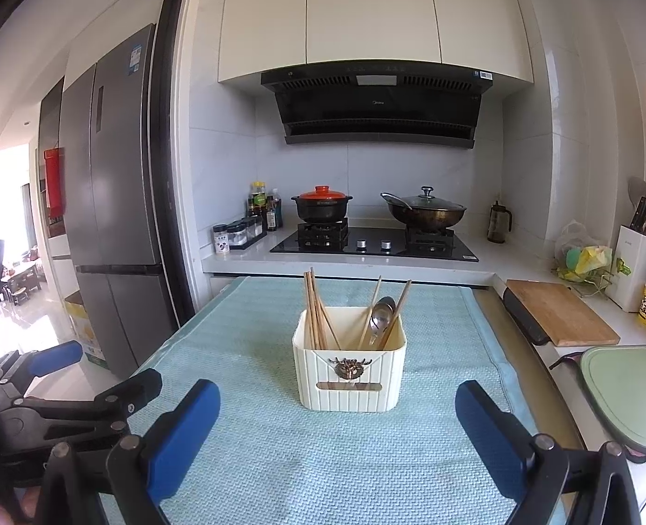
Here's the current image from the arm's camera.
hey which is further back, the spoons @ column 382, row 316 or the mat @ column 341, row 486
The spoons.
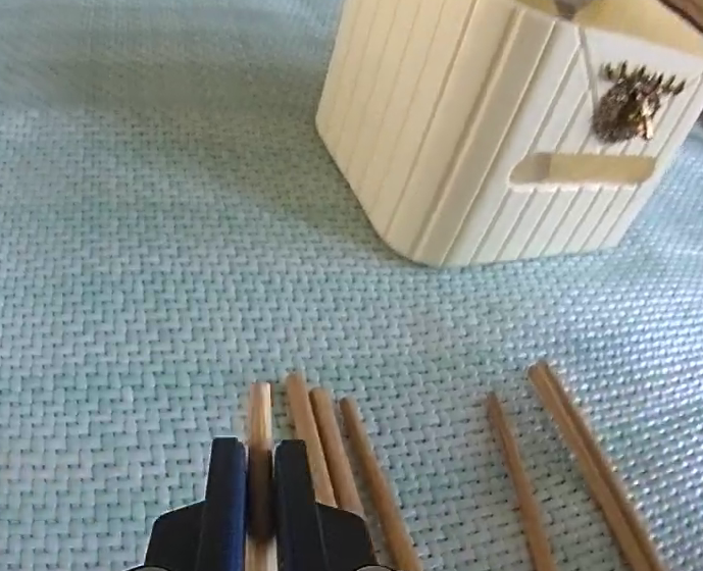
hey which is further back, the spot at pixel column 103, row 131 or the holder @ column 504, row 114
The spot at pixel column 103, row 131.
